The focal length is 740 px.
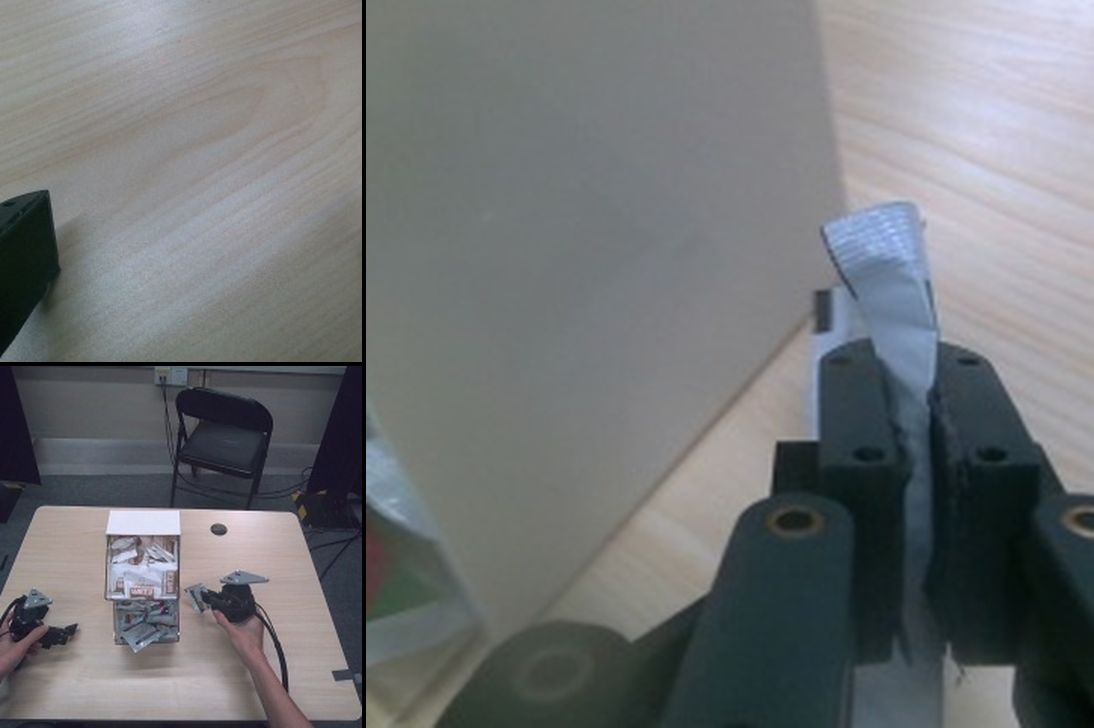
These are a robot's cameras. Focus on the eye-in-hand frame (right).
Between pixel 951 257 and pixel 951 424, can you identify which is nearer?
pixel 951 424

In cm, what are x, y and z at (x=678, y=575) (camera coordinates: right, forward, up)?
(-1.0, 16.1, -4.5)

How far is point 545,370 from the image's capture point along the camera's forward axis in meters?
0.136

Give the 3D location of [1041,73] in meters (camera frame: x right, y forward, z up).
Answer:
(0.105, 0.237, 0.098)

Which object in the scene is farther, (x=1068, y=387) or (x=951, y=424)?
(x=1068, y=387)

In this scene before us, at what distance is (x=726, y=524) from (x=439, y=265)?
0.272 feet

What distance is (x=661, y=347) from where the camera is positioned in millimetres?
158

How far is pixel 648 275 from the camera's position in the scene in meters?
0.146

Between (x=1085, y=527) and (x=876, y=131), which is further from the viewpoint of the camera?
(x=876, y=131)

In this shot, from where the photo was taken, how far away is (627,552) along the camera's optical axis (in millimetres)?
167

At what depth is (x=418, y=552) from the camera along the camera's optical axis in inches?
6.21

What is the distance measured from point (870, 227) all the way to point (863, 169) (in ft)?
0.373

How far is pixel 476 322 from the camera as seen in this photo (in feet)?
0.398

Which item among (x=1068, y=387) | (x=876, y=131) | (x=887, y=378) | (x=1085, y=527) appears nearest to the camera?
(x=1085, y=527)

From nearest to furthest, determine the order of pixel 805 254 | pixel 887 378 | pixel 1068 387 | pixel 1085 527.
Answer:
pixel 1085 527, pixel 887 378, pixel 1068 387, pixel 805 254

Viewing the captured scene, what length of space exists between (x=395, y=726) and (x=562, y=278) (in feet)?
0.323

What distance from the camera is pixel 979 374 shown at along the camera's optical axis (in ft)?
0.319

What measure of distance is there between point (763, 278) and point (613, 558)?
71mm

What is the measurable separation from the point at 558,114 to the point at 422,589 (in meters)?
0.099

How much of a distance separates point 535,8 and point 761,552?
8.2cm

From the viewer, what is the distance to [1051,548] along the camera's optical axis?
0.066 meters

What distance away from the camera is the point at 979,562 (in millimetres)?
78

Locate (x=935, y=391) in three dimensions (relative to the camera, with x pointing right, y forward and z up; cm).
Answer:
(2.7, 9.6, -0.4)
